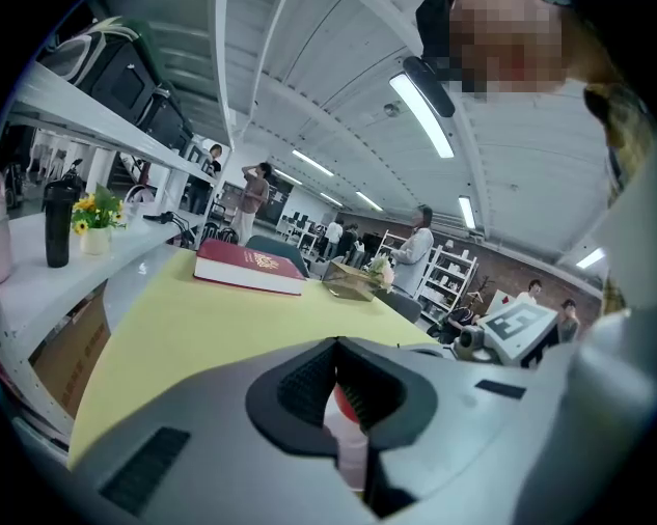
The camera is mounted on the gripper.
[request] Find the dark red book. Give the pixel, then the depth in feet. Answer "N/A" if you can't see it.
[reply] (252, 266), 1.1 feet
